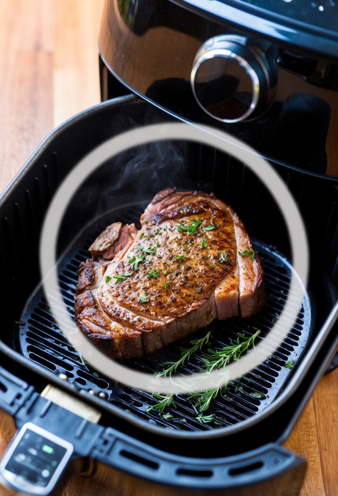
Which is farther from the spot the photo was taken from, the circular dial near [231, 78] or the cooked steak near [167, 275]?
cooked steak
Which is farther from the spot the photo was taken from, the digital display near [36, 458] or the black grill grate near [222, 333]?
black grill grate
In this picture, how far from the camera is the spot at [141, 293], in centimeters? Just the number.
61.3
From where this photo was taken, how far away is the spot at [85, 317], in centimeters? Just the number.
60.7
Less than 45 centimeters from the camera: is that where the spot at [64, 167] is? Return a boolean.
False
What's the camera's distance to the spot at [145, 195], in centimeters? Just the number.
73.6
